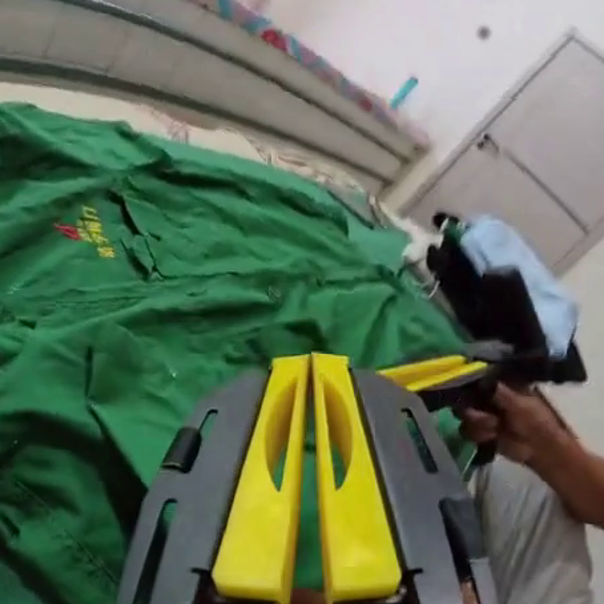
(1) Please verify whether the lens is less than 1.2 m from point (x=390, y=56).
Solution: Nope.
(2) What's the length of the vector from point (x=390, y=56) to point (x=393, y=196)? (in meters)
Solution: Around 1.26 m.
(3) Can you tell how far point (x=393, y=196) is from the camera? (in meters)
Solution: Around 2.98 m.
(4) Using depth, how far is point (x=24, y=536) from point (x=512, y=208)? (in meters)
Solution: Around 3.01 m.
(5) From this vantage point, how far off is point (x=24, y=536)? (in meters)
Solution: Around 0.14 m.
